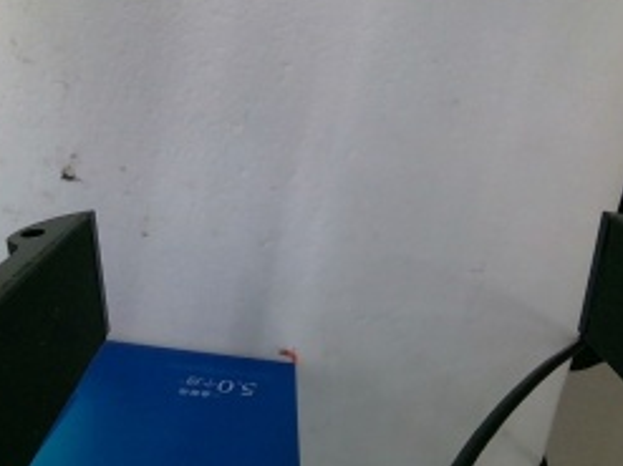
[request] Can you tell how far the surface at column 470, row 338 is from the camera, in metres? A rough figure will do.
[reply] Estimated at 0.28 metres.
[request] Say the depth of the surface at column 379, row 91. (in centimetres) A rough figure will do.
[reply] Maybe 24 centimetres.
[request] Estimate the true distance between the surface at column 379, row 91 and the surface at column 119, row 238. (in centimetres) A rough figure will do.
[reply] That's roughly 14 centimetres.
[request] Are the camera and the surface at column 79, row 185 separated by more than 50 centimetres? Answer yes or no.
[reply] No.
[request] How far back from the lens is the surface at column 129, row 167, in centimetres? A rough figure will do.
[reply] Close to 24 centimetres.
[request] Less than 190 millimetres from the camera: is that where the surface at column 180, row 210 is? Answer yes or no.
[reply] No.
